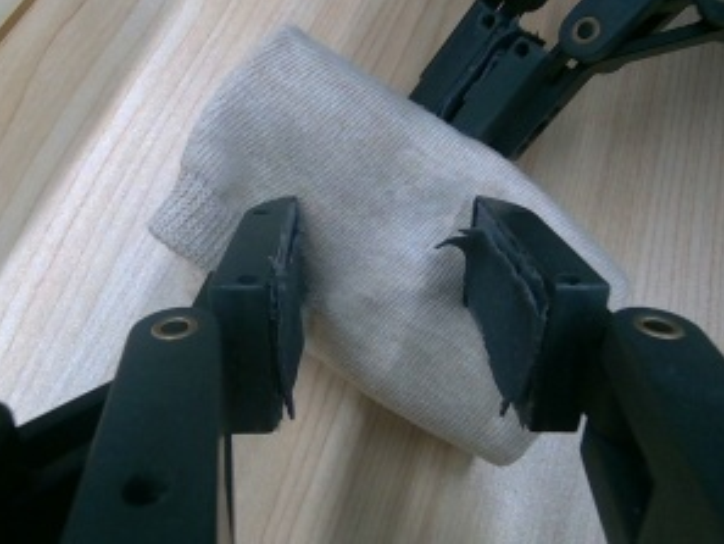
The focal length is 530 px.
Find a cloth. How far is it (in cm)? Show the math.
Location: (308, 135)
Opposite edges: (316, 355), (458, 134)
Size in the image = √((458 − 316)² + (355 − 134)²) = 263 px
Actual size ≈ 5.2 cm
Distance = focal length × actual size / size in the image = 530 × 5.2 / 263 = 10.5 cm
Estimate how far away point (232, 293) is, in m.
0.074
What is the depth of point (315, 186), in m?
0.097
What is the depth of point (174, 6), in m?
0.163
